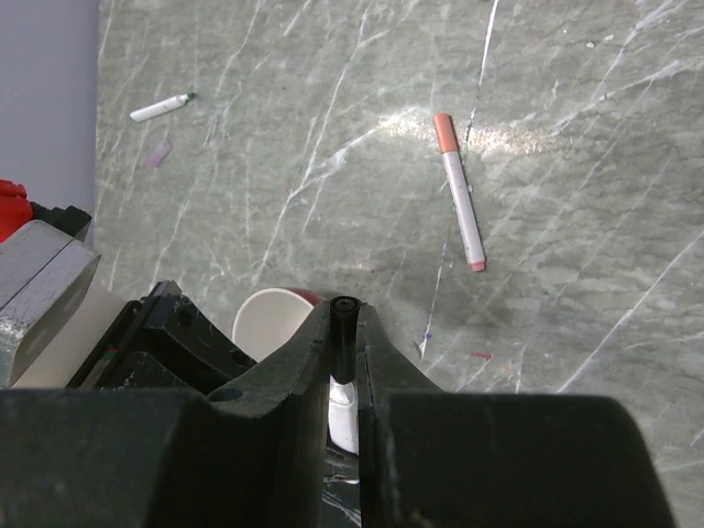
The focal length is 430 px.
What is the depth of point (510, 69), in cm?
30.7
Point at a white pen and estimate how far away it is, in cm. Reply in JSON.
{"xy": [441, 120], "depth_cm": 32.7}
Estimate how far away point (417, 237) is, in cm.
35.8
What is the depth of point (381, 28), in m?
0.35
